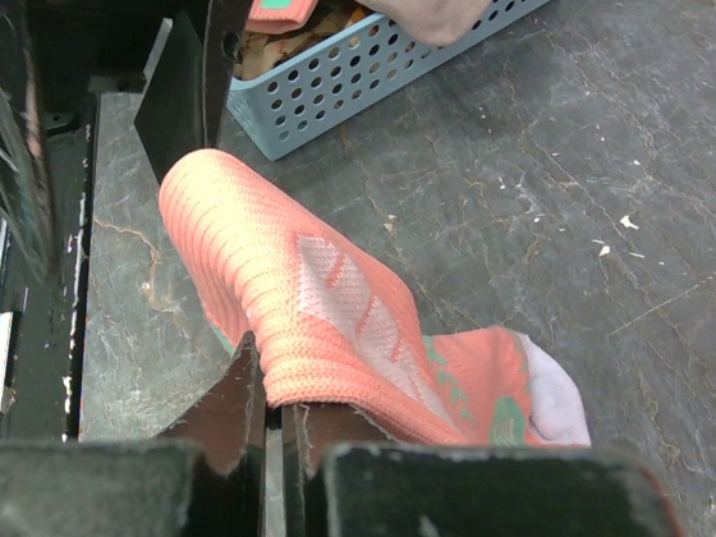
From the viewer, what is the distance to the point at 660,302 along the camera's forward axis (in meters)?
0.335

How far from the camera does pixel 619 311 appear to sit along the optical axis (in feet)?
1.093

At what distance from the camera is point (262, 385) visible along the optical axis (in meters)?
0.100

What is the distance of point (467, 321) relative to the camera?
1.099ft

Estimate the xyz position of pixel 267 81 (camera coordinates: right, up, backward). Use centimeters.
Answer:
(-5.3, 11.0, -32.3)

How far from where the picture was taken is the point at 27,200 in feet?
0.522

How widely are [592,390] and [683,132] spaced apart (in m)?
0.190

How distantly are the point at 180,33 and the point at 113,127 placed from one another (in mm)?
258

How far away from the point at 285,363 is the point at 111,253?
316mm

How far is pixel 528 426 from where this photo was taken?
0.955 feet

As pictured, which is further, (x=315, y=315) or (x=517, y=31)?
(x=517, y=31)

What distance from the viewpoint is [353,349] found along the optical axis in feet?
0.366

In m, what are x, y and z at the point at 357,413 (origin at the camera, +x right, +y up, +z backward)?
(0.000, -0.024, -0.090)

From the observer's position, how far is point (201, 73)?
0.198 meters

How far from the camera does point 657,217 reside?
1.180 feet

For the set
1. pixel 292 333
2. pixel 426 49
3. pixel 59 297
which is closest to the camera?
pixel 292 333

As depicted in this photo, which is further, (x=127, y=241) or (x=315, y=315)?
(x=127, y=241)

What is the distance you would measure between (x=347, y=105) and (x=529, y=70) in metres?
0.137

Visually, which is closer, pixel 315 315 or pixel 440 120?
pixel 315 315

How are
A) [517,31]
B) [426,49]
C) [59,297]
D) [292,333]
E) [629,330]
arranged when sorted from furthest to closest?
[517,31] > [426,49] > [59,297] > [629,330] > [292,333]

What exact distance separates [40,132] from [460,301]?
24.9 cm

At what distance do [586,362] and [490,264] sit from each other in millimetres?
76

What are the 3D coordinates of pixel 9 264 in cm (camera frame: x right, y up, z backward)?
(-25.1, 0.3, -36.8)
